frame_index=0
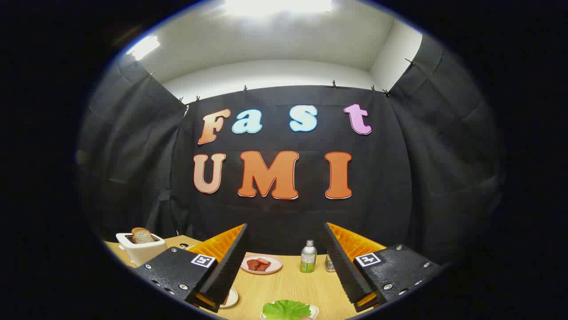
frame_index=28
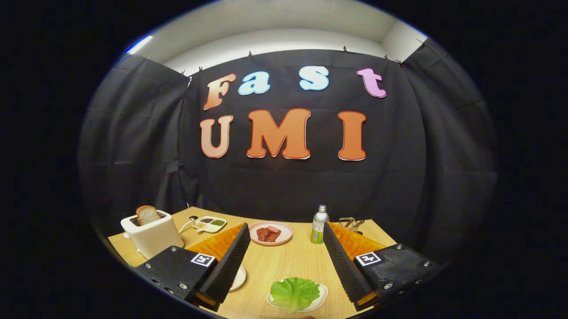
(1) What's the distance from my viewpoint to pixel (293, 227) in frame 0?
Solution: 76.0 centimetres
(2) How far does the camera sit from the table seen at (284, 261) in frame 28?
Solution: 38.2 centimetres
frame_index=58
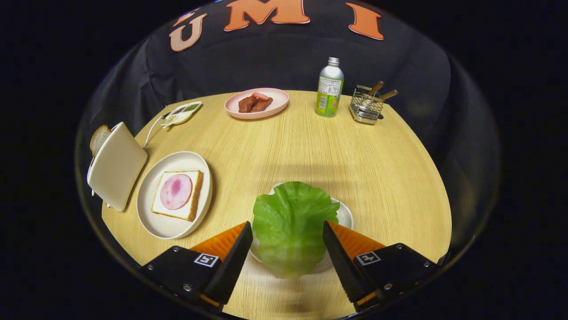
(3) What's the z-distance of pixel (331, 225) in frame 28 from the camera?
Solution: 13.0 centimetres
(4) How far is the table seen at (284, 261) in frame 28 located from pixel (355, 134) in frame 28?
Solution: 77.6 centimetres
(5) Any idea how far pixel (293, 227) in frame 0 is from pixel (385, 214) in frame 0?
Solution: 58.1 centimetres
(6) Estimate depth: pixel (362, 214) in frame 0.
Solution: 74.5 centimetres
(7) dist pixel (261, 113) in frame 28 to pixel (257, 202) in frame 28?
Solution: 63.2 centimetres
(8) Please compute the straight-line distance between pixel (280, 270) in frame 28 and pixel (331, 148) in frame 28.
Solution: 69.2 centimetres
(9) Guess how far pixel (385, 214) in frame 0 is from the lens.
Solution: 71.6 centimetres
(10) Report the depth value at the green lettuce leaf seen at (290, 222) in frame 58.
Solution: 14.3 centimetres
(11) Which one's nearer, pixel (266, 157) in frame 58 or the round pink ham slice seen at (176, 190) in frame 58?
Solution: the round pink ham slice seen at (176, 190) in frame 58
